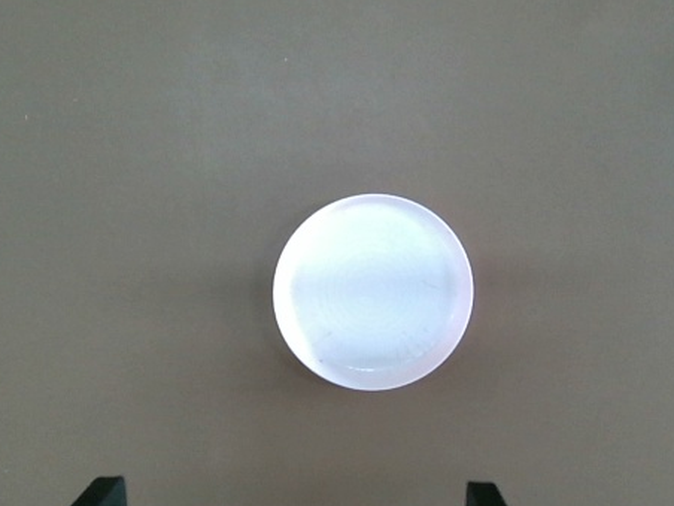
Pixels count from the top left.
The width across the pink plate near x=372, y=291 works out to 0.186 m.
